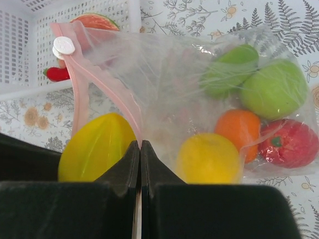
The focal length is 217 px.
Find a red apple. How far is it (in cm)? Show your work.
Location: (289, 143)
Endpoints: (285, 167), (292, 120)
Apparent span = √((292 - 285)² + (167 - 120)²) = 48 px
Actual span ≈ 6.4 cm
Depth = focal length · actual span / apparent span = 217 · 6.4 / 48 = 28.9 cm
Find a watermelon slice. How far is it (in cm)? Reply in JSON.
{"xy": [94, 21], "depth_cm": 40.8}
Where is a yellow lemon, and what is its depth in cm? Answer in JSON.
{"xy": [209, 159], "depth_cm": 26.1}
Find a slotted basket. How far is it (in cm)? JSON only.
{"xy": [11, 38], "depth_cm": 47.7}
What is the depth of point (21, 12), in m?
0.494
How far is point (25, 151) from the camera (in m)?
0.157
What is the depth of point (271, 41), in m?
0.332
